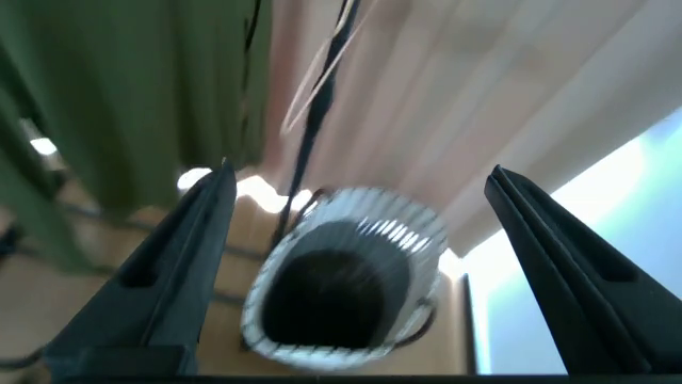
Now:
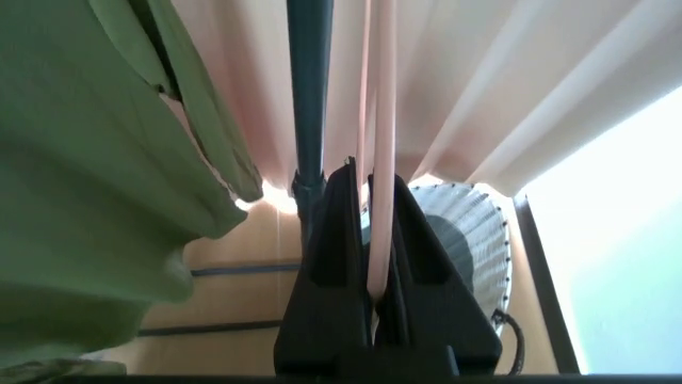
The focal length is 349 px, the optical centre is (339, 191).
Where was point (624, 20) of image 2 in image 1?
[544, 111]
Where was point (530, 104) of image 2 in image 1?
[481, 167]
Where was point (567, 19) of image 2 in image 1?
[507, 97]
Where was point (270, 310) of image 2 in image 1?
[223, 287]
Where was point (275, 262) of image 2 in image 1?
[242, 249]
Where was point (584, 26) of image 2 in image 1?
[518, 106]
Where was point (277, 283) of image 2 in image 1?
[238, 266]
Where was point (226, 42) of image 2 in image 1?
[279, 34]
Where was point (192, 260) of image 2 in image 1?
hidden
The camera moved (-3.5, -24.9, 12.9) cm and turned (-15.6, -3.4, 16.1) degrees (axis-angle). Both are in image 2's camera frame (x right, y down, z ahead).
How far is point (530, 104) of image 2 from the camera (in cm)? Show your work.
Same point in image 1: (481, 167)
Lens distortion: small
Without the rotation = (481, 167) rotated by (15.6, 3.4, -16.1) degrees = (490, 19)
Shift in y = 19 - 104 = -85 px
Pixels from centre = 19 - 191 = -172 px
Depth = (focal length × move down - pixels from centre × move ahead) / shift = (349 × (-24.9) - (-172) × 12.9) / (-85) = (-8690.1 - (-2218.8)) / (-85) = -6471.3 / (-85) = 76.1 cm
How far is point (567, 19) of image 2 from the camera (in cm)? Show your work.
Same point in image 1: (507, 97)
Lens distortion: small
Without the rotation = (507, 97) rotated by (15.6, 3.4, -16.1) degrees = (506, -77)
Shift in y = -77 - 19 = -96 px
Pixels from centre = -77 - 191 = -268 px
Depth = (focal length × move down - pixels from centre × move ahead) / shift = (349 × (-24.9) - (-268) × 12.9) / (-96) = (-8690.1 - (-3457.2)) / (-96) = -5232.9 / (-96) = 54.5 cm
